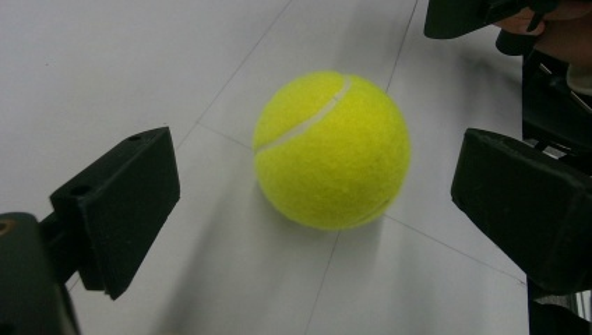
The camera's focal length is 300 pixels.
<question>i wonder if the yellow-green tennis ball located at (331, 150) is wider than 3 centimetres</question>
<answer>Yes</answer>
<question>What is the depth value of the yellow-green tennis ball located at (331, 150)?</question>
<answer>From the viewpoint of this photo, the yellow-green tennis ball located at (331, 150) is 10.5 centimetres away.</answer>
